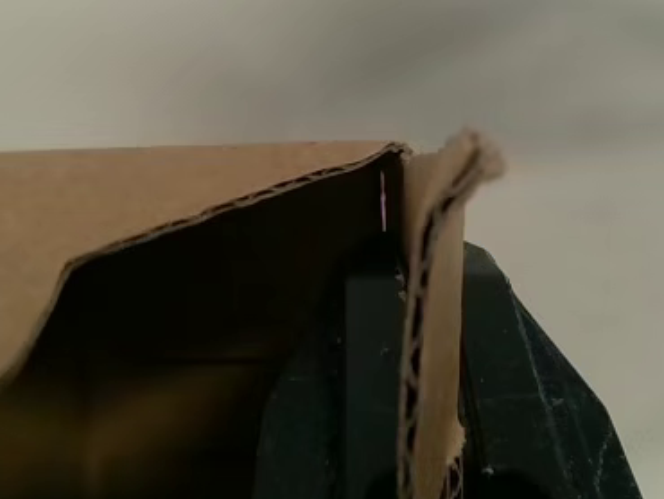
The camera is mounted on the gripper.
Depth of the spot at pixel (573, 417) from the viewer?
1. 27.9 cm
2. 3.1 cm
3. 13.4 cm
4. 6.5 cm
4. 6.5 cm
What's the distance from my viewpoint to the spot at pixel (383, 367)?
1. 3.5 cm
2. 6.6 cm
3. 12.6 cm
2. 6.6 cm
I want to know how far the spot at pixel (94, 192) is from the camera.
1. 7.1 cm
2. 10.9 cm
3. 16.7 cm
4. 4.6 cm
1. 7.1 cm
What's the distance from my viewpoint to the spot at pixel (40, 227)?
1. 2.2 cm
2. 3.2 cm
3. 6.7 cm
4. 4.6 cm
3. 6.7 cm
Depth of the spot at pixel (232, 192) from the viewer?
1. 42.3 cm
2. 23.5 cm
3. 13.0 cm
4. 7.2 cm
4. 7.2 cm
What's the depth to the spot at pixel (320, 313)?
1. 17.1 cm
2. 7.3 cm
3. 11.2 cm
2. 7.3 cm
